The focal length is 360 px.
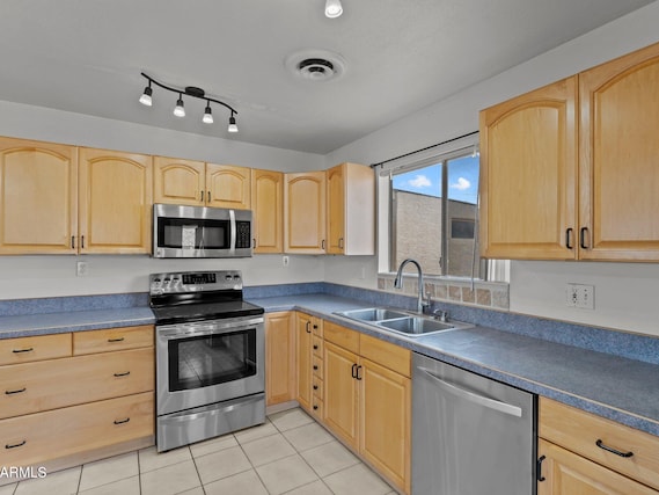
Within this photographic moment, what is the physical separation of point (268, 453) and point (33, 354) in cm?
157

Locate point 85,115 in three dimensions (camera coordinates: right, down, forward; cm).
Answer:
(-188, -102, 277)

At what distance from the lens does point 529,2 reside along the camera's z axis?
1491mm

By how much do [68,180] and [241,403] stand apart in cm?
199

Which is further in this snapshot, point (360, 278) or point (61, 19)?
point (360, 278)

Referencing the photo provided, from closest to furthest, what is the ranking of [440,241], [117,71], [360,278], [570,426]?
[570,426], [117,71], [440,241], [360,278]

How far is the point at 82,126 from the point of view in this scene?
2.77 m

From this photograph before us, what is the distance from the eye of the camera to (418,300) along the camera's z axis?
2541 mm

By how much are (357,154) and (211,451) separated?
267cm

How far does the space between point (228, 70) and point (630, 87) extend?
1.91m

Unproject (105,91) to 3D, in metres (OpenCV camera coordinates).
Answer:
(-1.45, -1.01, 2.33)

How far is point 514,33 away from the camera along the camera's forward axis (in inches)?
66.8

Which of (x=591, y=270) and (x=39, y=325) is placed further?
(x=39, y=325)

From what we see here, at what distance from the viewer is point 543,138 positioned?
5.00 feet

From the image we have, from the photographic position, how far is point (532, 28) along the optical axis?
166 cm

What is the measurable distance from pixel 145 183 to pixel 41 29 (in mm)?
1144

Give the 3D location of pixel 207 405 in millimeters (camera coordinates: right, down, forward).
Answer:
(-871, 1131, 2561)

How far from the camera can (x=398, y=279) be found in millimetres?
2420

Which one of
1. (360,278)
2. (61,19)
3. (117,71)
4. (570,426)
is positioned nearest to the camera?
(570,426)

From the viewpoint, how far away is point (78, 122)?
9.02 ft

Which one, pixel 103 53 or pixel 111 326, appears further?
pixel 111 326

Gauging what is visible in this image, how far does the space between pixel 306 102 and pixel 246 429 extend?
8.12 ft

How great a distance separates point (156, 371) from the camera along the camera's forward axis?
2.43m
